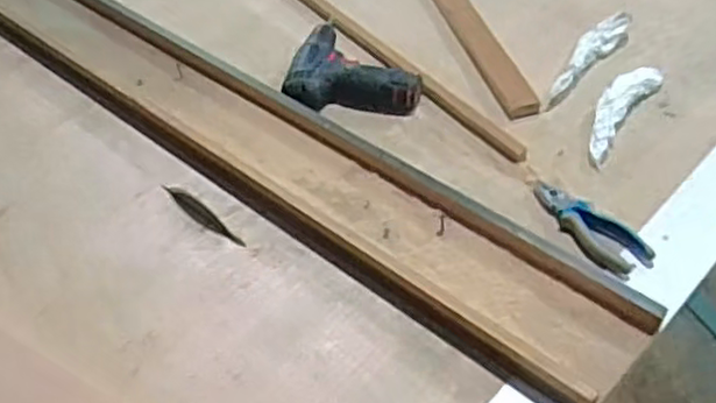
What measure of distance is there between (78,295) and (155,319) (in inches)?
4.08

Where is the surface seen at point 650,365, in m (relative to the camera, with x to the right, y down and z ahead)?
(0.608, 0.343, 1.660)

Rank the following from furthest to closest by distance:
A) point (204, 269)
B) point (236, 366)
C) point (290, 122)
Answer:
point (290, 122)
point (204, 269)
point (236, 366)

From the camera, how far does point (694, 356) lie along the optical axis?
5.519 feet

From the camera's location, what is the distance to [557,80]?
107.0 centimetres

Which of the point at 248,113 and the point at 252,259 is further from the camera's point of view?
the point at 248,113

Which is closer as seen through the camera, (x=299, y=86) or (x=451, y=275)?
(x=451, y=275)

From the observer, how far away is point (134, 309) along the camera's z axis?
861 millimetres

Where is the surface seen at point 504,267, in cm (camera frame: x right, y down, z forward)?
(15.9, 7.3, 86.4)

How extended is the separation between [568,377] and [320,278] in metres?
0.29

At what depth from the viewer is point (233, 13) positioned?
1257mm

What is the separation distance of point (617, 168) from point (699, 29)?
30.5 centimetres

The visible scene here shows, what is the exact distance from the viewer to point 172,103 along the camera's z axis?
1086 millimetres

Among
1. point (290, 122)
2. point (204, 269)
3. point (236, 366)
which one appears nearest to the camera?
point (236, 366)

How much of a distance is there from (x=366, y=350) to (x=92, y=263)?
0.35 meters

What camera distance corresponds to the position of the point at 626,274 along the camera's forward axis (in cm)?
87.0

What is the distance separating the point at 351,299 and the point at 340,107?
1.035ft

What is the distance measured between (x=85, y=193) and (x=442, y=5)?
61.3 cm

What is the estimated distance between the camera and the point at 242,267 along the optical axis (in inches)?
35.39

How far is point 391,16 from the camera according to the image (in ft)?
3.99

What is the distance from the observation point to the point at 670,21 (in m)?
1.18

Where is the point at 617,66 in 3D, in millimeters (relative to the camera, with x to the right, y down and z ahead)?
(359, -186, 1120)
